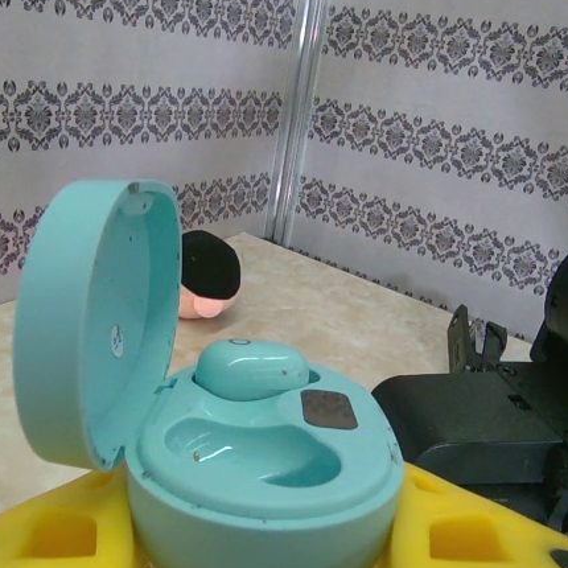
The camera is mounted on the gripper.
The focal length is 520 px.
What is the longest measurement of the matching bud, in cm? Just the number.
2.0
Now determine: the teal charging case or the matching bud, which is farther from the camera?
matching bud
